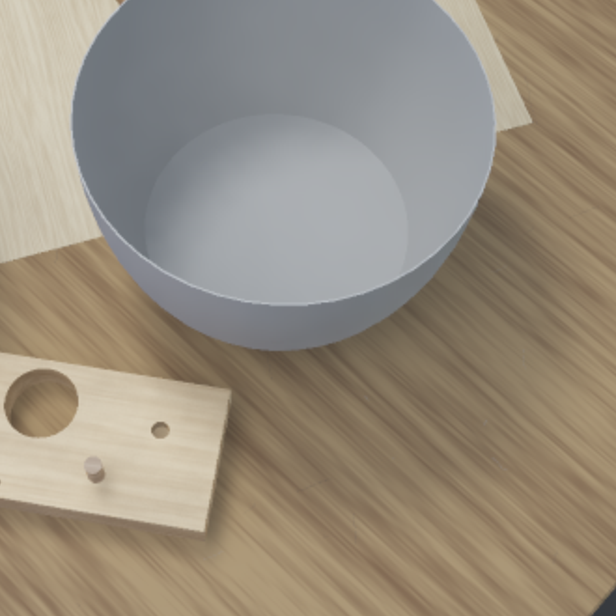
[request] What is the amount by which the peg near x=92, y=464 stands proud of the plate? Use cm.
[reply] 2.1
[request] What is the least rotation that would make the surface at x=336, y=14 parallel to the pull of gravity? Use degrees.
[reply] 8
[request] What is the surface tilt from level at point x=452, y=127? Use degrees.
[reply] 79
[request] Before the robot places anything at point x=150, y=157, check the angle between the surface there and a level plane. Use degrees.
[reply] 65
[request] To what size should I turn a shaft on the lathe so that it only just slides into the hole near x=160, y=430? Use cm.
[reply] 1.2
